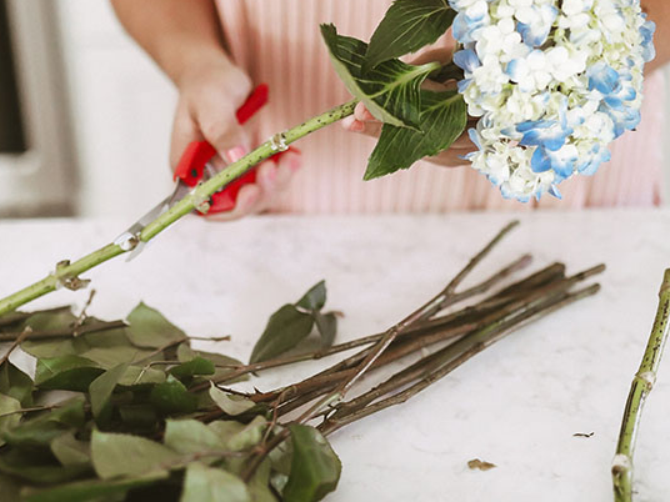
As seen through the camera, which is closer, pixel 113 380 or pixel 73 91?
pixel 113 380

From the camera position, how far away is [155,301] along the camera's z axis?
721mm

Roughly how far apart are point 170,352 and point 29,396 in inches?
3.8

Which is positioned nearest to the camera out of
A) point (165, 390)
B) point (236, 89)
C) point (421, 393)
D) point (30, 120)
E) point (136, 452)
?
point (136, 452)

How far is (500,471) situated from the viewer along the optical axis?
0.55 meters

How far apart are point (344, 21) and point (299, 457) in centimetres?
66

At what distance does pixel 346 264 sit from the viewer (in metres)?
0.77

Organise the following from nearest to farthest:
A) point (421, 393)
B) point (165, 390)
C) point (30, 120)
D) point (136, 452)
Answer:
point (136, 452) → point (165, 390) → point (421, 393) → point (30, 120)

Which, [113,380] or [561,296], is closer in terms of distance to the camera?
[113,380]

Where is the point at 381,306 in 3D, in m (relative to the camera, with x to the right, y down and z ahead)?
(0.04, 0.04, 0.71)

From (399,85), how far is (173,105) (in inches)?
55.5

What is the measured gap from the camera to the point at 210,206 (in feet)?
2.44

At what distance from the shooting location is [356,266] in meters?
0.77

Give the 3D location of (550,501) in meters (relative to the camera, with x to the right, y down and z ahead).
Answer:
(0.13, 0.15, 0.53)

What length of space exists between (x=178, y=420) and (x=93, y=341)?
0.59 ft

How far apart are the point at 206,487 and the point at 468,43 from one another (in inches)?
10.9

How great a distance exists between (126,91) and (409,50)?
1.46 m

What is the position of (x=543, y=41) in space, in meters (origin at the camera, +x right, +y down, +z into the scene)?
(0.11, -0.11, 0.49)

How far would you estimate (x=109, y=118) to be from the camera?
1.92m

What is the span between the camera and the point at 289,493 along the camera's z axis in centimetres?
47

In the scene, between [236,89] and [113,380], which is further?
[236,89]

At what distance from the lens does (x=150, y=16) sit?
96cm

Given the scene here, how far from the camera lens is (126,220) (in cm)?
83
